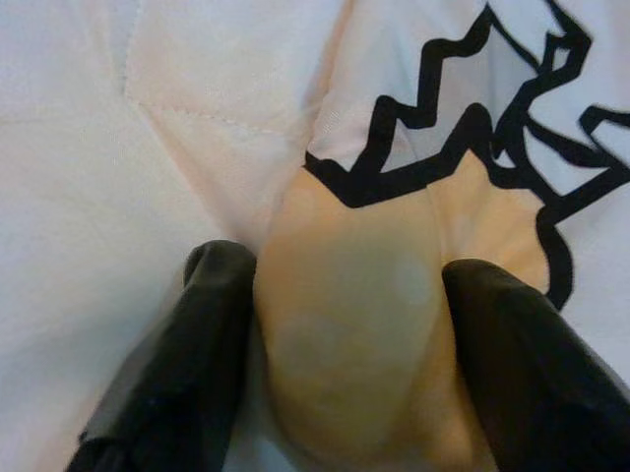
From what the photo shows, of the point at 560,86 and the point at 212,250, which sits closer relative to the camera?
the point at 212,250

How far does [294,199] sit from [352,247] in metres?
0.016

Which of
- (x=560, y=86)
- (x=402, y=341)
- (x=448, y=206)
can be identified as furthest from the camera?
(x=560, y=86)

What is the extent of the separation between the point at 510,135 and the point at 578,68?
0.044 metres

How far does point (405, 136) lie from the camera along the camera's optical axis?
0.304 ft

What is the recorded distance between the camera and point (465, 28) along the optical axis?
0.362 feet

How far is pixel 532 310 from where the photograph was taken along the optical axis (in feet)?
0.223

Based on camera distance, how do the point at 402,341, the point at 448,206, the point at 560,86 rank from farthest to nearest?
the point at 560,86 > the point at 448,206 > the point at 402,341

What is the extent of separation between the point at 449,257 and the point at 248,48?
0.233 feet

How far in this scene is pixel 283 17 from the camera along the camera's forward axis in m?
0.099

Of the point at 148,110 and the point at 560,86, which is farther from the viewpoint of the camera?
the point at 560,86

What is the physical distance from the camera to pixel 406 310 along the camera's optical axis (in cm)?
7.5

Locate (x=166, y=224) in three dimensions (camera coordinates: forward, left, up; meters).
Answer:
(0.093, 0.035, 0.003)

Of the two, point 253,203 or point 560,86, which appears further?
point 560,86

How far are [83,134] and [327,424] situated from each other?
0.278 ft

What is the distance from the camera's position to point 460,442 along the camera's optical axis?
0.074 m

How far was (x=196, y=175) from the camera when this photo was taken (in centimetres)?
9.6

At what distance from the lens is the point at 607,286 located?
107mm

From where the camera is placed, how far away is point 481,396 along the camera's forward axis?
0.247ft

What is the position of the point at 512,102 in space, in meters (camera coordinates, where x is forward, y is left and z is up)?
(0.114, -0.056, 0.039)

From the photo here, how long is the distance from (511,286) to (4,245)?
0.336 feet

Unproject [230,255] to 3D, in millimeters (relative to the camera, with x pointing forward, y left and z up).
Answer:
(83, 18, -3)

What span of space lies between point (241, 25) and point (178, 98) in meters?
0.024
